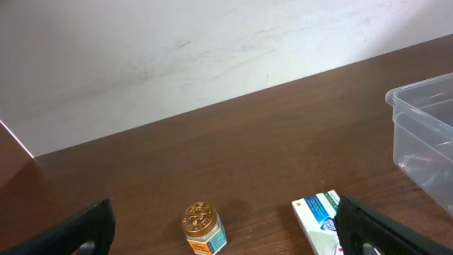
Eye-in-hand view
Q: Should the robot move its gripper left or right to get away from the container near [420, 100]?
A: Left
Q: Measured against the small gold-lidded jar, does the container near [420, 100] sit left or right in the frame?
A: Right
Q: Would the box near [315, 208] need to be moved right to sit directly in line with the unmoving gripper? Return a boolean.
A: False
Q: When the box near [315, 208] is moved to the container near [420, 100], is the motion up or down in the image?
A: Up
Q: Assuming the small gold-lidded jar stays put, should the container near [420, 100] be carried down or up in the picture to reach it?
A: Down
